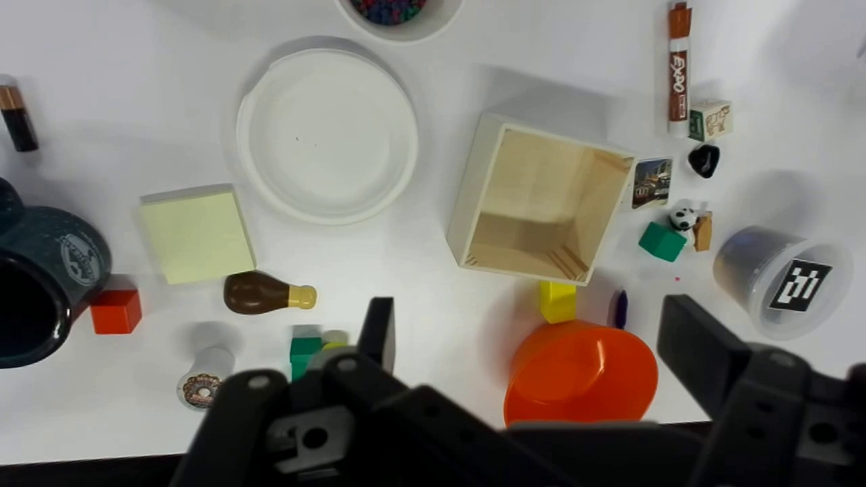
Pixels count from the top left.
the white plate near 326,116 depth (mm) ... 426
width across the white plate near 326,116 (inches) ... 5.8
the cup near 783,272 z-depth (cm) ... 51.7
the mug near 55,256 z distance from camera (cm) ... 36.3
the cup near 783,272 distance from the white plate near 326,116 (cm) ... 48.4
